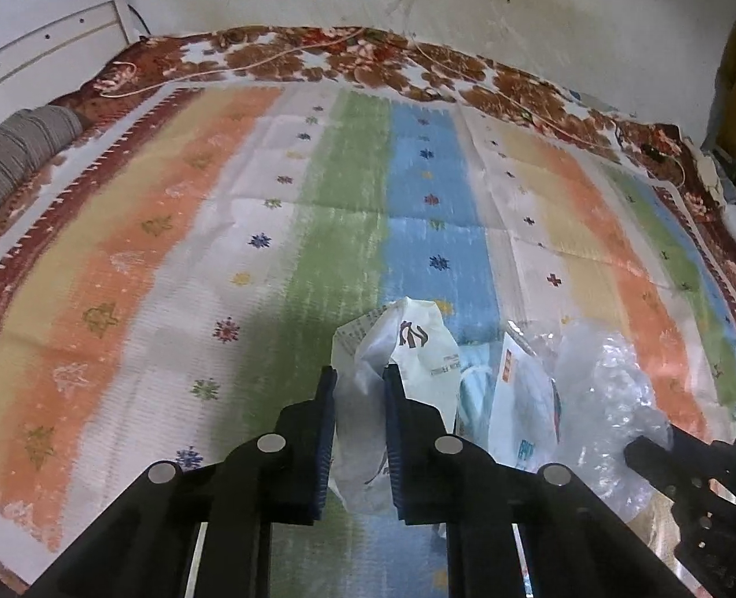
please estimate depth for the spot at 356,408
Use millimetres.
~116 millimetres
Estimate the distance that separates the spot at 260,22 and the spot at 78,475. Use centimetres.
~114.3 centimetres
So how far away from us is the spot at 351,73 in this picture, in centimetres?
~70.4 centimetres
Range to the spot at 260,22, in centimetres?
~78.7 centimetres
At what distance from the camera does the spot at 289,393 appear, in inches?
~10.1 inches
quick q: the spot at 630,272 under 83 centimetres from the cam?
yes
